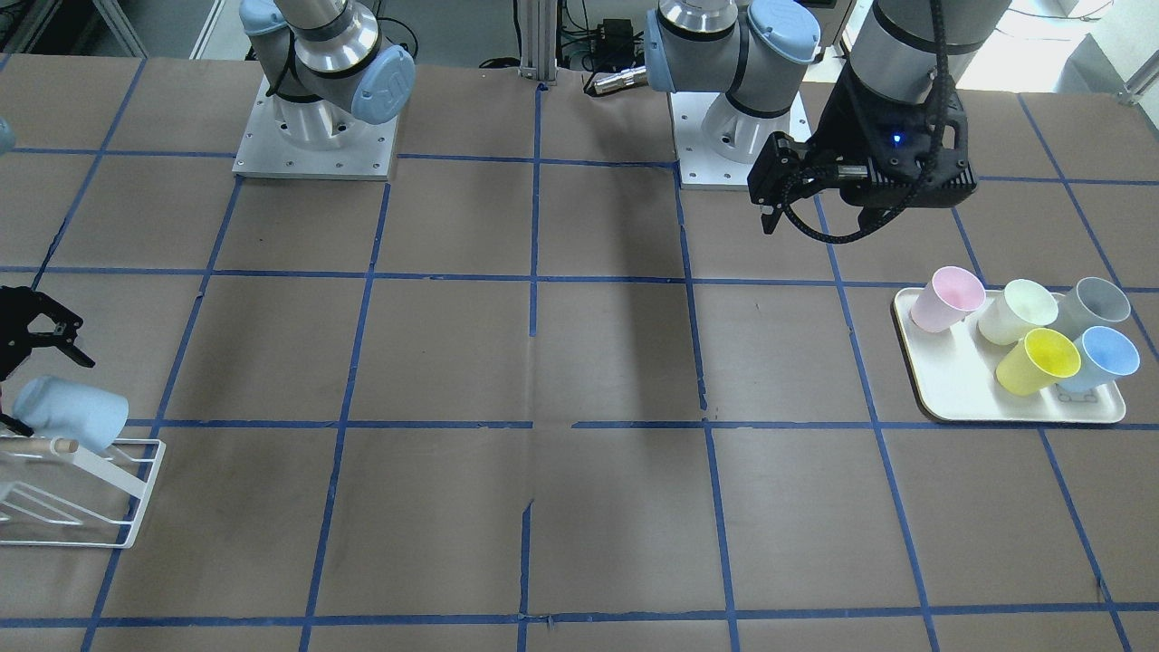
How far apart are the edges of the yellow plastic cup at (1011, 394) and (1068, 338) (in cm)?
10.6
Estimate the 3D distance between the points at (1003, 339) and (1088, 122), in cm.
61.3
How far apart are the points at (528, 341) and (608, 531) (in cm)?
28.8
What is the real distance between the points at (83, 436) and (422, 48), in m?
1.939
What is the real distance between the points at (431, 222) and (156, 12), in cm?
240.3
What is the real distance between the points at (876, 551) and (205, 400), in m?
0.896
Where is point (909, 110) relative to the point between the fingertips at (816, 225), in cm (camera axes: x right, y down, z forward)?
0.1, -4.9, -16.4
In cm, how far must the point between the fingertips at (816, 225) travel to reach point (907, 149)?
17.3
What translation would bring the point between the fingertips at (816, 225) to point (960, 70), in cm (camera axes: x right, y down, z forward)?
2.4, -6.8, -18.3
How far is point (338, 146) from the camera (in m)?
1.062
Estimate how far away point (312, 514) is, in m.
0.780
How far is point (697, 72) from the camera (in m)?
0.947
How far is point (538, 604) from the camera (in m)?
0.740
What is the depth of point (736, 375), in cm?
90.7
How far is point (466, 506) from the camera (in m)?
0.796
